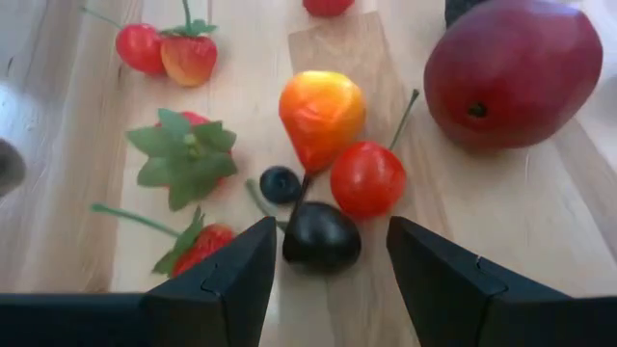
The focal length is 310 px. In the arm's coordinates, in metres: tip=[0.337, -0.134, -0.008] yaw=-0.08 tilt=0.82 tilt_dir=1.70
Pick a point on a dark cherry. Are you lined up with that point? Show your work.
Dark cherry: at (320, 236)
Where the gripper would land, going straight down: (339, 230)
Offset right in the picture: about -0.006 m
Offset up in the picture: about -0.004 m
Picture right, in the arm's axes = (cos(yaw), sin(yaw)) = (cos(-0.08), sin(-0.08)) = (0.997, -0.080)
Picture up, in the arm's axes = (-sin(yaw), cos(yaw)) = (0.080, 0.997)
Move = offset right * picture right + offset up * picture up = -0.006 * (0.997, -0.080) + (-0.004) * (0.080, 0.997) = (-0.006, -0.004) m
Target = tip + move = (0.337, -0.134) + (-0.006, -0.004) = (0.331, -0.138) m
Length of the move = sqrt((-0.006)^2 + (-0.004)^2) = 0.007 m
Lined up (within 0.02 m)? 0.007 < 0.02, so yes
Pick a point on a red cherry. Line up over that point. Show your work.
Red cherry: at (367, 180)
Where the gripper would land, going straight down: (339, 230)
Offset right in the picture: about 0.011 m
Offset up in the picture: about 0.012 m
Picture right, in the arm's axes = (cos(yaw), sin(yaw)) = (cos(-0.08), sin(-0.08)) = (0.997, -0.080)
Picture up, in the arm's axes = (-sin(yaw), cos(yaw)) = (0.080, 0.997)
Move = offset right * picture right + offset up * picture up = 0.011 * (0.997, -0.080) + 0.012 * (0.080, 0.997) = (0.012, 0.011) m
Target = tip + move = (0.337, -0.134) + (0.012, 0.011) = (0.349, -0.123) m
Length of the move = sqrt(0.012^2 + 0.011^2) = 0.016 m
Lined up before moving (within 0.02 m)? 0.016 < 0.02, so yes
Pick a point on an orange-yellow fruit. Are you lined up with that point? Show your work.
Orange-yellow fruit: at (321, 110)
Where the gripper would land, going straight down: (339, 230)
Offset right in the picture: about -0.003 m
Offset up in the picture: about 0.037 m
Picture right, in the arm's axes = (cos(yaw), sin(yaw)) = (cos(-0.08), sin(-0.08)) = (0.997, -0.080)
Picture up, in the arm's axes = (-sin(yaw), cos(yaw)) = (0.080, 0.997)
Move = offset right * picture right + offset up * picture up = -0.003 * (0.997, -0.080) + 0.037 * (0.080, 0.997) = (0.000, 0.037) m
Target = tip + move = (0.337, -0.134) + (0.000, 0.037) = (0.337, -0.097) m
Length of the move = sqrt(0.000^2 + 0.037^2) = 0.037 m
Lined up (within 0.02 m)? 0.037 >= 0.02, so no
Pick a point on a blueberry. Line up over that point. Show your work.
Blueberry: at (281, 183)
Where the gripper would land, going straight down: (339, 230)
Offset right in the picture: about -0.022 m
Offset up in the picture: about 0.018 m
Picture right, in the arm's axes = (cos(yaw), sin(yaw)) = (cos(-0.08), sin(-0.08)) = (0.997, -0.080)
Picture up, in the arm's axes = (-sin(yaw), cos(yaw)) = (0.080, 0.997)
Move = offset right * picture right + offset up * picture up = -0.022 * (0.997, -0.080) + 0.018 * (0.080, 0.997) = (-0.020, 0.020) m
Target = tip + move = (0.337, -0.134) + (-0.020, 0.020) = (0.317, -0.114) m
Length of the move = sqrt((-0.020)^2 + 0.020^2) = 0.028 m
Lined up before moving (within 0.02 m)? 0.028 >= 0.02, so no
